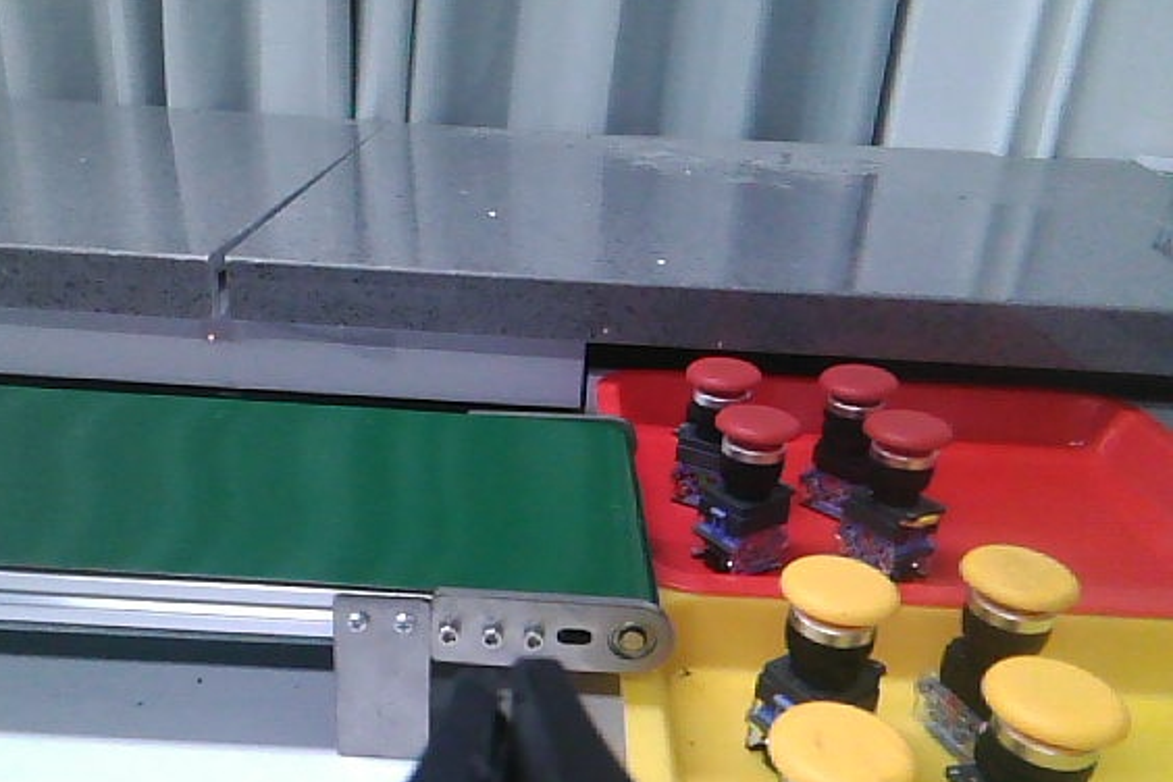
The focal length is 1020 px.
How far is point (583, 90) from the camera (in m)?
1.212
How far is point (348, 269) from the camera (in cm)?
60.7
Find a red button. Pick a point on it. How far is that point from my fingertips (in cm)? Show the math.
Where the fingertips would meet: at (527, 745), depth ≈ 11.7 cm
Red button: at (760, 427), depth ≈ 45.8 cm
Ahead = object depth - fingertip depth = 45.8 - 11.7 = 34.1 cm
Right of the fingertips ≈ 11.3 cm
Down from the fingertips ≈ -4.9 cm
Total distance = sqrt(ahead^2 + right^2 + down^2) = sqrt(34.1^2 + 11.3^2 + (-4.9)^2) = 36.3 cm
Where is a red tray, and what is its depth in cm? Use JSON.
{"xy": [1059, 473], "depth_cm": 60.3}
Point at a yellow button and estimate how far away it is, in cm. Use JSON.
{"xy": [832, 749], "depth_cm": 27.3}
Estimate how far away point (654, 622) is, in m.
0.343
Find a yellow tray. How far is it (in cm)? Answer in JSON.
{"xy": [722, 770], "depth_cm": 37.1}
